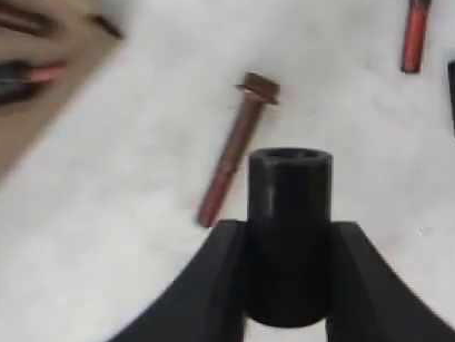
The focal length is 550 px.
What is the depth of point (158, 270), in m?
0.247
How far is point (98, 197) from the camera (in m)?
0.247
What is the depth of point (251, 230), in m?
0.112
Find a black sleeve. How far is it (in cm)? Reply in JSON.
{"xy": [290, 188], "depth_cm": 10.9}
